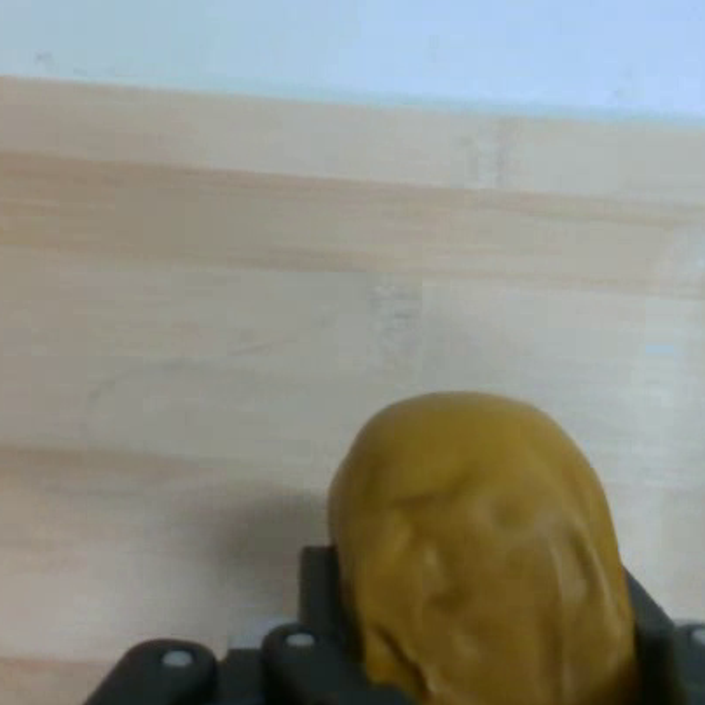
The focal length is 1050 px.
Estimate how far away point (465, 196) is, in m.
0.27
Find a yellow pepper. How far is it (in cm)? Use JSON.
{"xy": [482, 573], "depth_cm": 14.3}
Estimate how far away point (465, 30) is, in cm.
27.7
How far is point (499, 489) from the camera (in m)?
0.15
